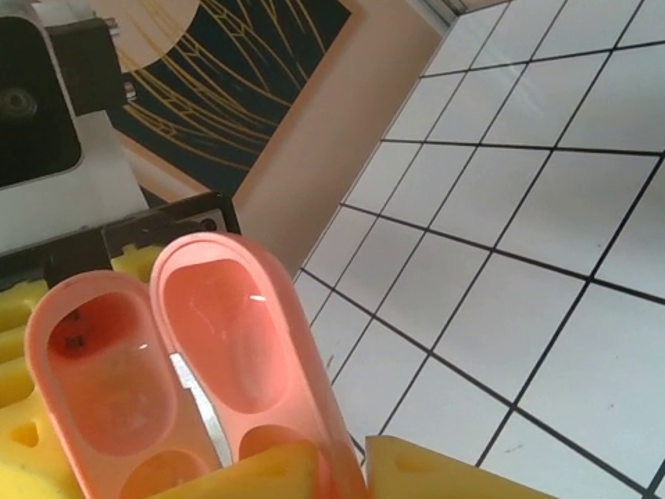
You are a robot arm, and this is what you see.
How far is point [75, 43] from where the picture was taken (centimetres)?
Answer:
Estimated at 14.4 centimetres.
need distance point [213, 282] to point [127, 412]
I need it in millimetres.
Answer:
Estimated: 32 millimetres.
